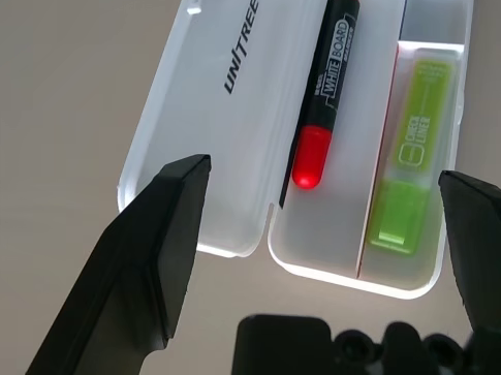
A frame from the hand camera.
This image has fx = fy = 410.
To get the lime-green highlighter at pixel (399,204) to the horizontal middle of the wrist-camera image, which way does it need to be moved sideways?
left

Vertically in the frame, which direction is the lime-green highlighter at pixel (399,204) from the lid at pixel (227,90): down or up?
down

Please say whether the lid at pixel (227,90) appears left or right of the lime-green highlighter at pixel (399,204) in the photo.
left

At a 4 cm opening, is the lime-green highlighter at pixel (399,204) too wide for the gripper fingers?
Nope.

